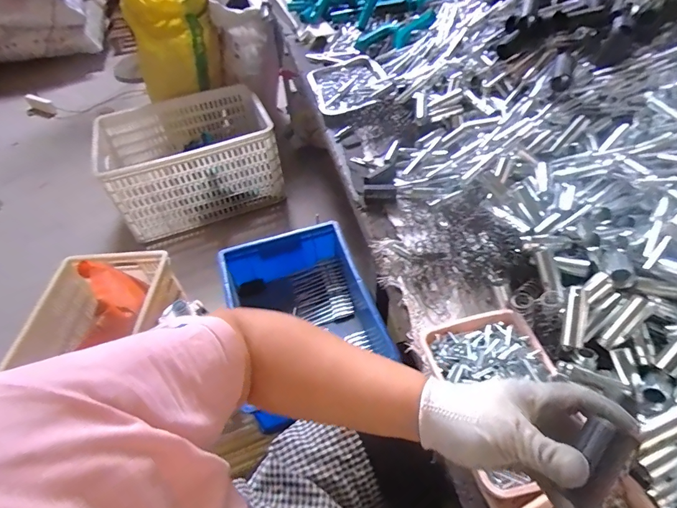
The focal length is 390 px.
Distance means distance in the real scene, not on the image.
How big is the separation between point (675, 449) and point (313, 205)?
1.427m

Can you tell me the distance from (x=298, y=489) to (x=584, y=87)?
76.7 centimetres

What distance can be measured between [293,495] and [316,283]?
544 mm

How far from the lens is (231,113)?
5.808 feet

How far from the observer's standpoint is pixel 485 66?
0.775 metres

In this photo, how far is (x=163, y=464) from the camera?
213 millimetres

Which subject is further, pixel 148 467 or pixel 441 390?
pixel 441 390

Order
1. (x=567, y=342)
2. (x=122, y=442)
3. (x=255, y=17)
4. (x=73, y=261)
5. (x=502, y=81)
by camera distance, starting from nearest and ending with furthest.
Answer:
1. (x=122, y=442)
2. (x=567, y=342)
3. (x=502, y=81)
4. (x=73, y=261)
5. (x=255, y=17)

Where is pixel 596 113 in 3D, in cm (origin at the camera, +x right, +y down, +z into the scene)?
(42.7, -23.2, 64.7)

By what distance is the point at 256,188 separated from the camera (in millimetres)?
1568

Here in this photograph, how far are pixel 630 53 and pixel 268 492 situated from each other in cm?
90.1

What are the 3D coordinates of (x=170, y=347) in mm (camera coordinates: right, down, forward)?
(-119, 66, 277)

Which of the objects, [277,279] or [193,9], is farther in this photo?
[193,9]

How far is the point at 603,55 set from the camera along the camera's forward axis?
2.188ft

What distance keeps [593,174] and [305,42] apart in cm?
102.5

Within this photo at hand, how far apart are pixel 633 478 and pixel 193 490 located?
0.421 meters

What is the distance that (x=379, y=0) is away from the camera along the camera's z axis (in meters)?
1.200

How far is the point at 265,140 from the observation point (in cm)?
144.1

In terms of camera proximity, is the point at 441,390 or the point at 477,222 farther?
the point at 477,222

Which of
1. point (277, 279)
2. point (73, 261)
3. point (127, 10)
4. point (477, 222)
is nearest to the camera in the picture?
point (477, 222)

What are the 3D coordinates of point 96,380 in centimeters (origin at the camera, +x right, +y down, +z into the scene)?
(-13.2, 6.9, 21.4)

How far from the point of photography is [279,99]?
200.2cm

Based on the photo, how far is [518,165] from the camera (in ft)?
2.115
